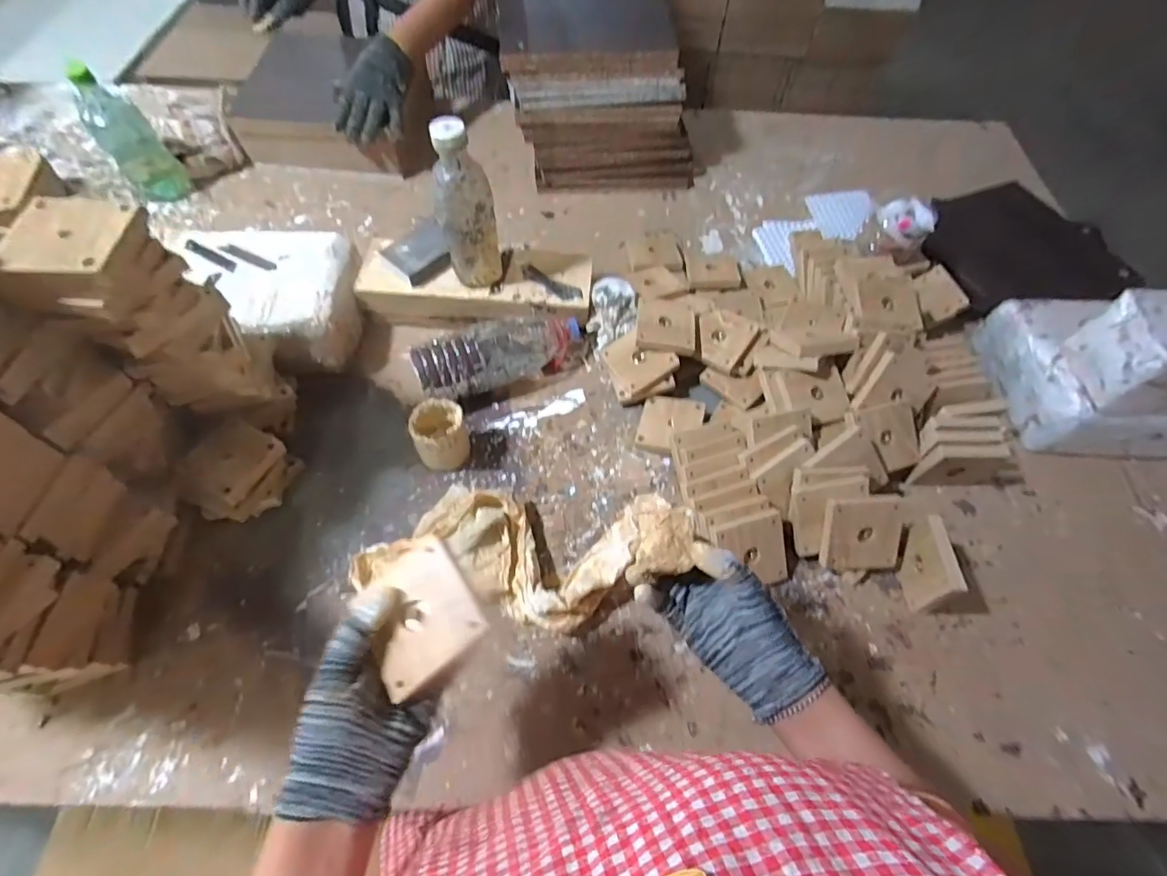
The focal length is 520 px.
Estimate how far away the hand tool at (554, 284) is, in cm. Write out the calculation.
Edge pixels: (522, 268), (581, 298)
Real size across the line of sight ≈ 9.8 cm
Size in the image = √((581 - 522)² + (298 - 268)²) = 66 px
Distance from the camera = focal length · real size / size in the image = 520 · 9.8 / 66 = 77.2 cm
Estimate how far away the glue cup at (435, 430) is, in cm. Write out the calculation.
Edge pixels: (439, 398), (439, 471)
Real size across the line of sight ≈ 9.2 cm
Size in the image = 471 - 398 = 73 px
Distance from the camera = focal length · real size / size in the image = 520 · 9.2 / 73 = 65.5 cm
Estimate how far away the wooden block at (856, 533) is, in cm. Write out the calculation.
Edge pixels: (822, 532), (902, 532)
Real size across the line of sight ≈ 9.1 cm
Size in the image = 902 - 822 = 80 px
Distance from the camera = focal length · real size / size in the image = 520 · 9.1 / 80 = 59.1 cm
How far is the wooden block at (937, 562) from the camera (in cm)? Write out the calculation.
Edge pixels: (912, 522), (943, 605)
Real size across the line of sight ≈ 9.9 cm
Size in the image = √((943 - 912)² + (605 - 522)²) = 89 px
Distance from the camera = focal length · real size / size in the image = 520 · 9.9 / 89 = 57.8 cm
